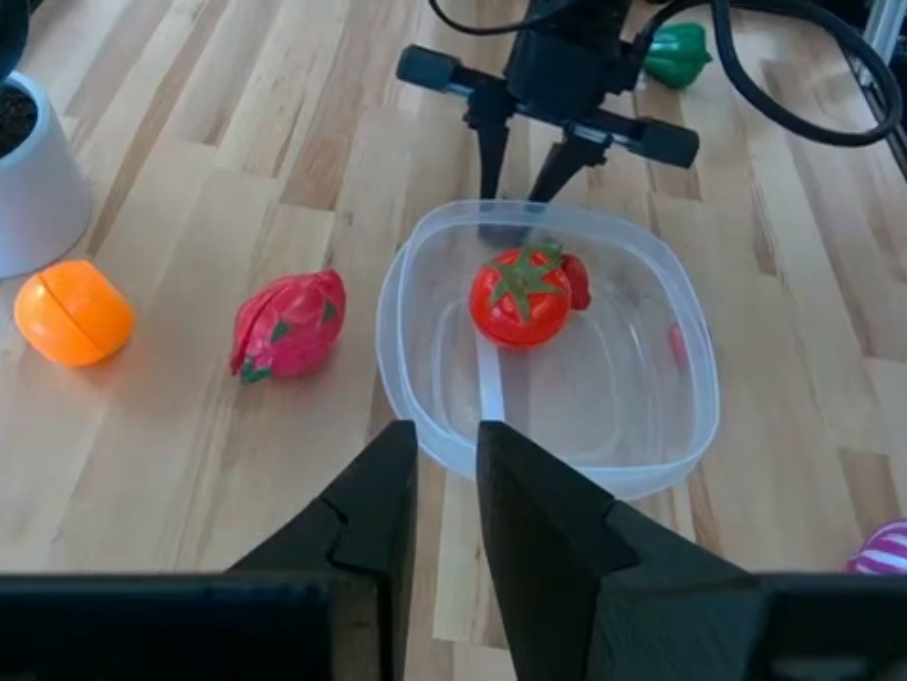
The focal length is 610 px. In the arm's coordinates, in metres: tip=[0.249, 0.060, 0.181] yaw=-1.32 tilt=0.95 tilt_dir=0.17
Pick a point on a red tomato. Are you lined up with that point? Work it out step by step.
Red tomato: at (520, 297)
Where the gripper would land if lowered straight down: (382, 639)
Error right in the picture ~ 0.071 m
Error up in the picture ~ 0.167 m
Picture right, in the arm's axes = (cos(yaw), sin(yaw)) = (cos(-1.32), sin(-1.32)) = (0.248, -0.969)
Picture up, in the arm's axes = (-sin(yaw), cos(yaw)) = (0.969, 0.248)
Move = error right * picture right + error up * picture up = 0.071 * (0.248, -0.969) + 0.167 * (0.969, 0.248) = (0.179, -0.027) m
Goal = tip + move = (0.249, 0.060) + (0.179, -0.027) = (0.428, 0.033) m
Length of the move = sqrt(0.179**2 + (-0.027)**2) = 0.181 m
Lined up (within 0.02 m)? 0.181 >= 0.02, so no
